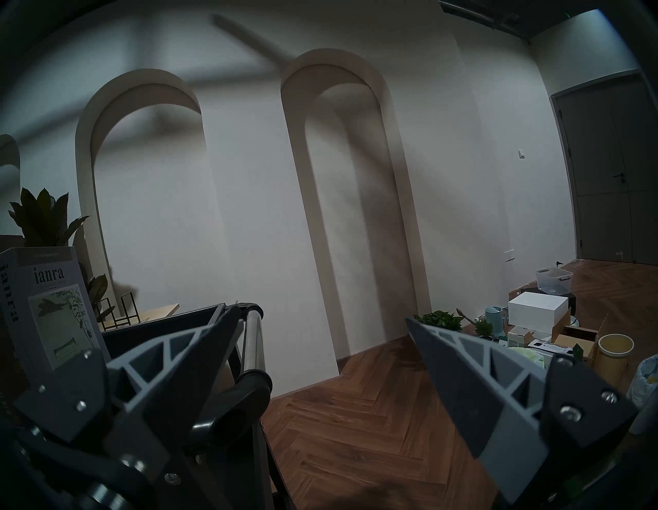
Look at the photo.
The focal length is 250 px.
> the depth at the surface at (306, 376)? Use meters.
1.58 m.
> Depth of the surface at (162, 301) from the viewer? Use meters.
1.51 m.
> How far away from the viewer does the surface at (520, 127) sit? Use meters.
2.41 m.
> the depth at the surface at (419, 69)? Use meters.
1.75 m.
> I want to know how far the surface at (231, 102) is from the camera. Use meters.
1.41 m.
